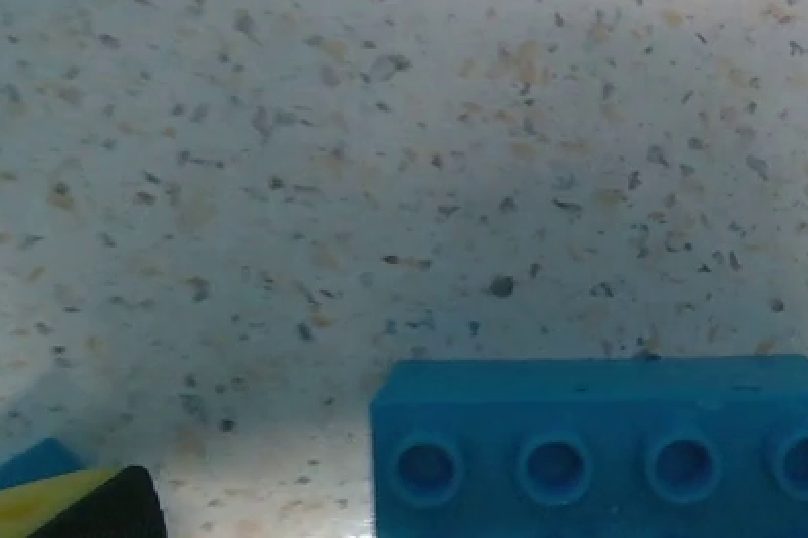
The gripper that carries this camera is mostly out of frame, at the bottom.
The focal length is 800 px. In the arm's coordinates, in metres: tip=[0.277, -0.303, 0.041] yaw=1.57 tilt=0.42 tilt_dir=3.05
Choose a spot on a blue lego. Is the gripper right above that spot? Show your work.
Blue lego: pixel (553, 489)
Spot straight below the gripper: (528, 491)
Gap right in the picture ~ 0.003 m
Gap up in the picture ~ 0.001 m
Picture right, in the arm's axes = (cos(yaw), sin(yaw)) = (cos(1.57), sin(1.57)) = (0.001, 1.000)
Picture up, in the arm's axes = (-sin(yaw), cos(yaw)) = (-1.000, 0.001)
Move = gap right * picture right + gap up * picture up = 0.003 * (0.001, 1.000) + 0.001 * (-1.000, 0.001) = (-0.001, 0.003) m
New position = tip + move = (0.277, -0.303) + (-0.001, 0.003) = (0.276, -0.300) m
Length of the move = sqrt((-0.001)**2 + 0.003**2) = 0.003 m
Lined up (within 0.02 m)? 0.003 < 0.02, so yes
